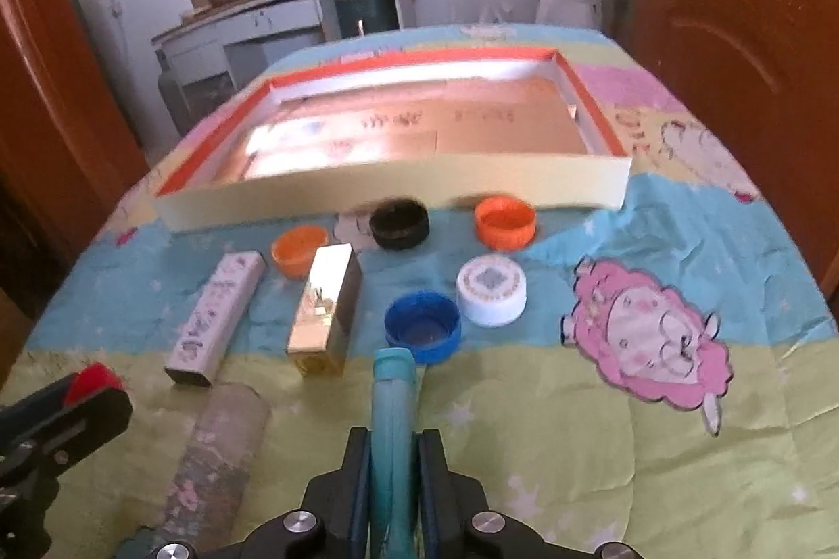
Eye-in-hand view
If the gripper fingers can only open to 10 millimeters, is the blue cap near (422, 322) too wide to fit between them?
Yes.
To bring the blue cap near (422, 322) to the cartoon-print cloth near (670, 399), should the robot move it toward the left or the right side of the image?
Right.
